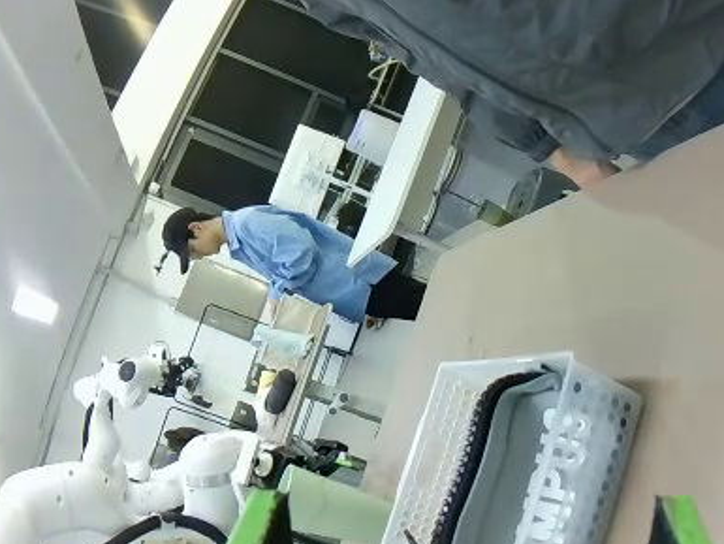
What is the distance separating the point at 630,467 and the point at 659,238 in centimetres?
22.4

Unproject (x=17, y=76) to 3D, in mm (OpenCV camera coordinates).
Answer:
(-1893, -1078, 3352)

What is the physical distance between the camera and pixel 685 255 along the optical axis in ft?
1.772

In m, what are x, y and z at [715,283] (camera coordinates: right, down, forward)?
(0.272, 0.007, 0.481)

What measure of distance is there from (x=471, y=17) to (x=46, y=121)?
4150 mm

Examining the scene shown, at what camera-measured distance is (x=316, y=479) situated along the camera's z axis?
0.946m

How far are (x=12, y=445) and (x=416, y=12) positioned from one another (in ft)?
18.764

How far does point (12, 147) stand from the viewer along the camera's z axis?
3630 millimetres

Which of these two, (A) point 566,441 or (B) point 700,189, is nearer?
(A) point 566,441

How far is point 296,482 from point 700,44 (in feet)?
2.460

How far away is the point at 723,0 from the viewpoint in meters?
0.455

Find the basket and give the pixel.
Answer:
[446, 456]

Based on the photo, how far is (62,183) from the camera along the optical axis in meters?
4.734

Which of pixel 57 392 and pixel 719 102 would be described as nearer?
pixel 719 102

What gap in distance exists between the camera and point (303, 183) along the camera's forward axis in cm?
630.8

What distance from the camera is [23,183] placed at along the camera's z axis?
13.023 feet

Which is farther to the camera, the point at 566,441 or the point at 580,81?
the point at 580,81

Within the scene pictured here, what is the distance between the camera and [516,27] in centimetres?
51.4
